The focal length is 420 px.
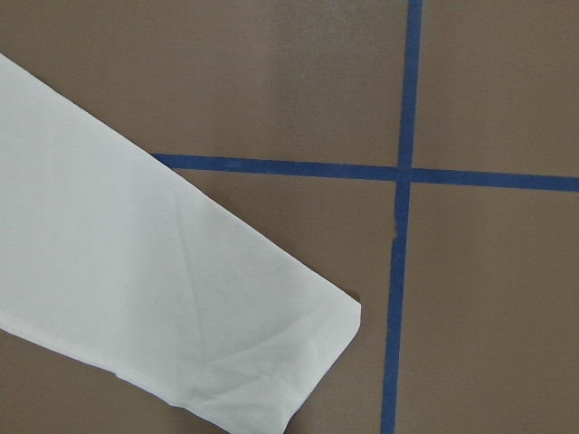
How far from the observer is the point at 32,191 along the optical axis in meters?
0.307

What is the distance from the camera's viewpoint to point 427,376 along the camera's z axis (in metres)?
0.293

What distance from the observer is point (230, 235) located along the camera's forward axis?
29.8 centimetres

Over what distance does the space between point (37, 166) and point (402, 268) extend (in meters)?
0.275

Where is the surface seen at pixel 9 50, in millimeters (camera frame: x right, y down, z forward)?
(-210, -124, 311)

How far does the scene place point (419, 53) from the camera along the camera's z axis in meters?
0.296

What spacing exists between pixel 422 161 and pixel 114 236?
228mm

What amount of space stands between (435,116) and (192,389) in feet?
0.851

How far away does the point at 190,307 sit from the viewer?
300 millimetres

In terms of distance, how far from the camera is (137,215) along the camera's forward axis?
0.303 metres

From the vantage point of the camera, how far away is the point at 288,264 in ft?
0.972

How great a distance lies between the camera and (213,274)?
0.981 ft

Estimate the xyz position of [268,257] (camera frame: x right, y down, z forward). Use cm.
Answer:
(-1.6, 3.0, 29.7)

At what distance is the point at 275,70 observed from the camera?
11.83 inches

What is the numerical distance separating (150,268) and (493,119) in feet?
0.870

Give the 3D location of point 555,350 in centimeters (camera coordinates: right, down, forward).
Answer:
(18.5, 9.4, 29.0)

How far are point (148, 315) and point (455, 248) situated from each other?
0.223 m

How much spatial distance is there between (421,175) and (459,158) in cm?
2.9
